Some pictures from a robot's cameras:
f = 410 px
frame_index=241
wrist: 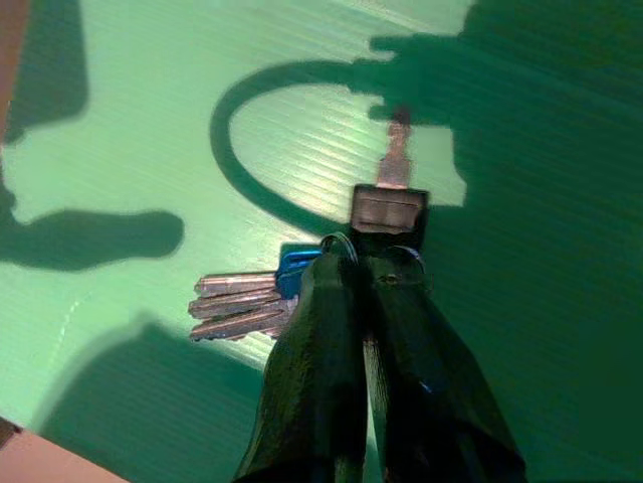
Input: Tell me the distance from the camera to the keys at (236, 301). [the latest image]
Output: 132mm.
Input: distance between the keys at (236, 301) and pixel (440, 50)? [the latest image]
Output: 96mm.
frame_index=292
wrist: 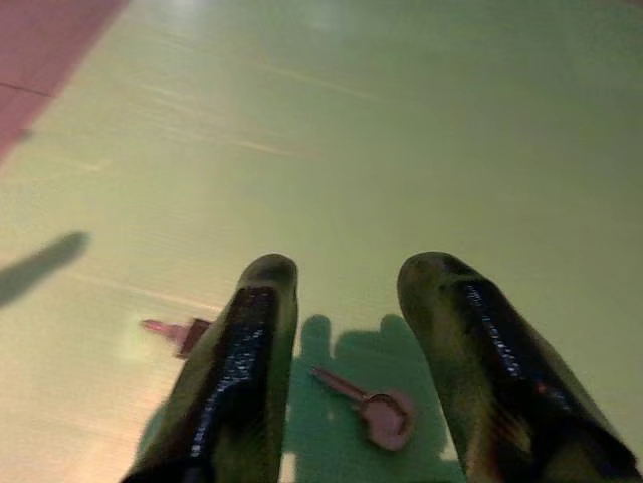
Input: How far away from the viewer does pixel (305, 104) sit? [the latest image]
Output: 284mm.
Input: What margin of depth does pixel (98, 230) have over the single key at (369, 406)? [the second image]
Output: 33mm.
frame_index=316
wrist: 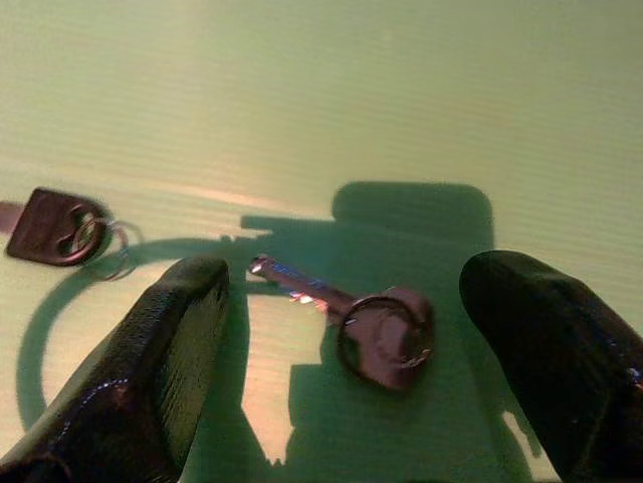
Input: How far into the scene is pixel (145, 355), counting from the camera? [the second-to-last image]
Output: 184mm.
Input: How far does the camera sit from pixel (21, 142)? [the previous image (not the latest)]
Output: 235mm.
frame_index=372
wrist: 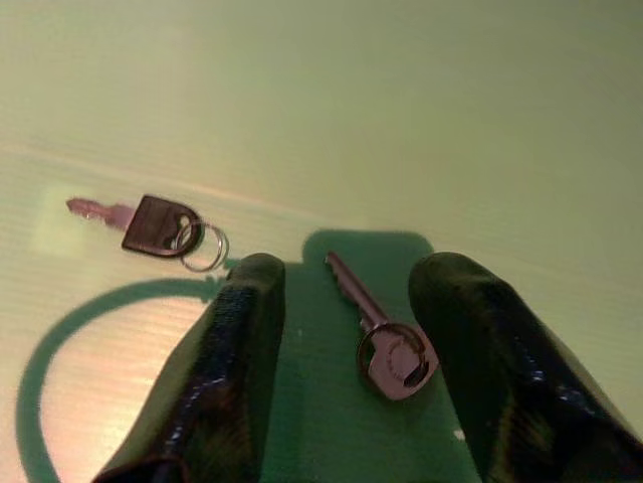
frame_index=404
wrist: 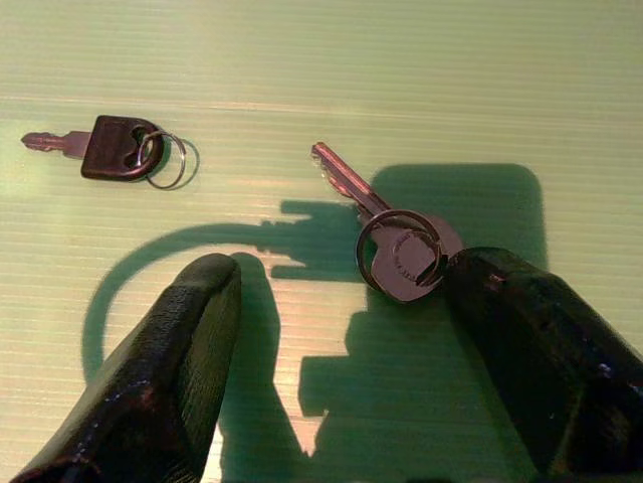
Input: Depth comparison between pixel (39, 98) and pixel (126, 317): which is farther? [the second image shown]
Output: Pixel (39, 98).
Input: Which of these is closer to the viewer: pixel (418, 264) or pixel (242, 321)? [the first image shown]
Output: Pixel (418, 264).
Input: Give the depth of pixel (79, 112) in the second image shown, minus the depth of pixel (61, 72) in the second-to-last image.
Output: 102mm.
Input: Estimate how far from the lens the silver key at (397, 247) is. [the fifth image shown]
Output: 107mm.
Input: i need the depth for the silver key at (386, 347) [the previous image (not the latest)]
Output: 124mm.
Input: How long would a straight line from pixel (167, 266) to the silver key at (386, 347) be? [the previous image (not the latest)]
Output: 76mm.
